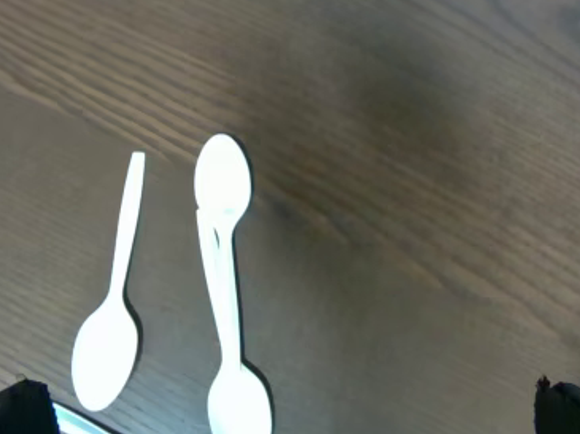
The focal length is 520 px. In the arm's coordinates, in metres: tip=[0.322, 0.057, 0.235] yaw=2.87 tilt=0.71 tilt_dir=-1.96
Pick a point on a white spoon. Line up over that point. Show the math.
White spoon: pixel (239, 395)
Where the gripper would land: (248, 375)
Offset right in the picture ≈ -0.005 m
Offset up in the picture ≈ -0.013 m
Picture right, in the arm's axes = (cos(yaw), sin(yaw)) = (cos(2.87), sin(2.87)) = (-0.963, 0.268)
Picture up, in the arm's axes = (-sin(yaw), cos(yaw)) = (-0.268, -0.963)
Move = offset right × picture right + offset up × picture up = -0.005 × (-0.963, 0.268) + (-0.013) × (-0.268, -0.963) = (0.008, 0.011) m
New position = tip + move = (0.322, 0.057) + (0.008, 0.011) = (0.330, 0.068) m
Distance to move = √(0.008² + 0.011²) = 0.014 m
Lined up already (within 0.02 m)? 0.014 < 0.02, so yes
